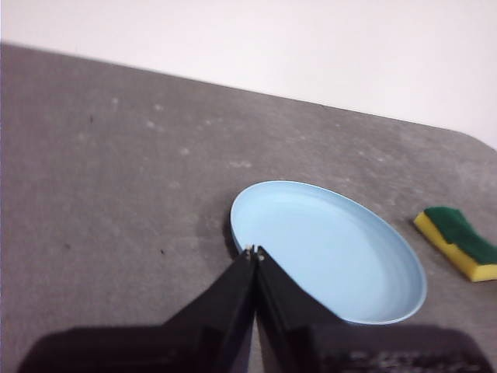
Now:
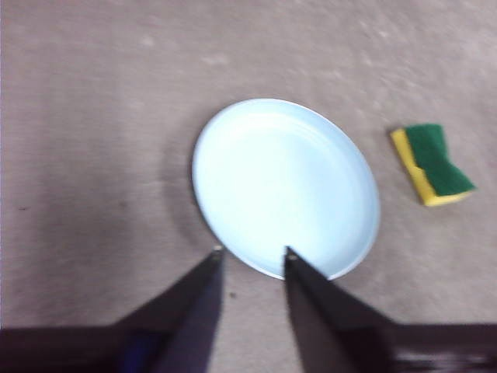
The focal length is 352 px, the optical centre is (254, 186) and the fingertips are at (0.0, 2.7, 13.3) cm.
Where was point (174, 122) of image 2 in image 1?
[209, 198]
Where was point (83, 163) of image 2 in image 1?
[126, 219]
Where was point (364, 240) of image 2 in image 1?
[413, 303]
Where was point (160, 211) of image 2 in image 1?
[198, 260]
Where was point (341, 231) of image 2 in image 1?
[386, 291]
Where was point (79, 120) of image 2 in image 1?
[125, 191]
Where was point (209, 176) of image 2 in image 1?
[244, 234]
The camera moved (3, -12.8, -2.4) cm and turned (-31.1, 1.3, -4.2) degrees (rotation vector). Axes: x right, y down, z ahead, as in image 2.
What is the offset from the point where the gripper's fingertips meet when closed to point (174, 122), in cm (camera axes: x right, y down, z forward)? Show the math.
Same point in image 1: (209, 198)
Lens distortion: small
Corrected for the turn = (209, 198) rotated by (31.1, -1.3, 4.2) degrees = (200, -15)
Disparity in y = -15 - 122 = -137 px
Pixels from centre = -15 - 186 = -201 px
Depth = (focal length × move down - pixels from centre × move ahead) / disparity = (352 × (-12.8) - (-201) × (-2.4)) / (-137) = (-4505.6 - 482.4) / (-137) = -4988 / (-137) = 36.4 cm
Right of the camera = (x - centre x) × depth / focal length = (174 - 254) × 36.4 / 352 = -8.3 cm
Down from the camera = (y - centre y) × depth / focal length = (122 - 186) × 36.4 / 352 = -6.6 cm
Offset = (right, down, depth) - fingertips = (-8.3, -6.6, 36.4) - (0.0, 2.7, 13.3) = (-8.3, -9.3, 23.1) cm
Between the fingers? no
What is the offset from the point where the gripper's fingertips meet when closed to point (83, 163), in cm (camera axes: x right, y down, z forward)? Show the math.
Same point in image 1: (126, 219)
Lens distortion: small
Corrected for the turn = (126, 219) rotated by (31.1, -1.3, 4.2) degrees = (107, 4)
Disparity in y = 4 - 163 = -159 px
Pixels from centre = 4 - 186 = -182 px
Depth = (focal length × move down - pixels from centre × move ahead) / disparity = (352 × (-12.8) - (-182) × (-2.4)) / (-159) = (-4505.6 - 436.8) / (-159) = -4942.4 / (-159) = 31.1 cm
Right of the camera = (x - centre x) × depth / focal length = (83 - 254) × 31.1 / 352 = -15.1 cm
Down from the camera = (y - centre y) × depth / focal length = (163 - 186) × 31.1 / 352 = -2.0 cm
Offset = (right, down, depth) - fingertips = (-15.1, -2.0, 31.1) - (0.0, 2.7, 13.3) = (-15.1, -4.7, 17.8) cm
Between the fingers? no
